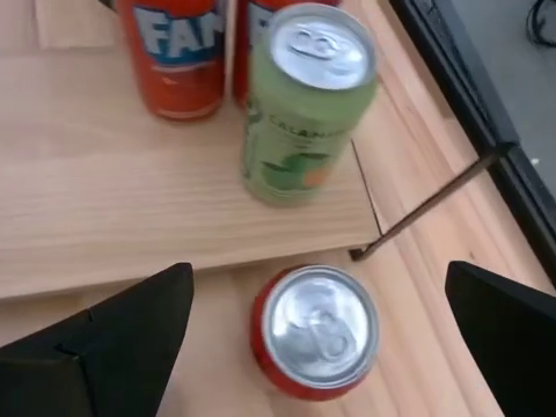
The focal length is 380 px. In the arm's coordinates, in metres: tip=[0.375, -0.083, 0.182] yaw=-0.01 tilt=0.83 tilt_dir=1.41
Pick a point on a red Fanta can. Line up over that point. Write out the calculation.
Red Fanta can: pixel (174, 28)
Going straight down, the gripper lands at: (290, 316)
Offset right in the picture ≈ -0.066 m
Offset up in the picture ≈ 0.147 m
Picture right, in the arm's axes = (cos(yaw), sin(yaw)) = (cos(-0.01), sin(-0.01)) = (1.000, -0.010)
Picture up, in the arm's axes = (-sin(yaw), cos(yaw)) = (0.010, 1.000)
Move = offset right × picture right + offset up × picture up = -0.066 × (1.000, -0.010) + 0.147 × (0.010, 1.000) = (-0.065, 0.148) m
Target = tip + move = (0.375, -0.083) + (-0.065, 0.148) = (0.310, 0.065) m
Length of the move = √((-0.065)² + 0.148²) = 0.162 m
Already lined up (within 0.02 m)? 0.162 ≥ 0.02, so no
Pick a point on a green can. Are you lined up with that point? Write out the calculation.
Green can: pixel (313, 80)
Going straight down, the gripper lands at: (290, 316)
Offset right in the picture ≈ 0.004 m
Offset up in the picture ≈ 0.096 m
Picture right, in the arm's axes = (cos(yaw), sin(yaw)) = (cos(-0.01), sin(-0.01)) = (1.000, -0.010)
Picture up, in the arm's axes = (-sin(yaw), cos(yaw)) = (0.010, 1.000)
Move = offset right × picture right + offset up × picture up = 0.004 × (1.000, -0.010) + 0.096 × (0.010, 1.000) = (0.005, 0.096) m
Target = tip + move = (0.375, -0.083) + (0.005, 0.096) = (0.380, 0.013) m
Length of the move = √(0.005² + 0.096²) = 0.096 m
Lined up (within 0.02 m)? 0.096 ≥ 0.02, so no
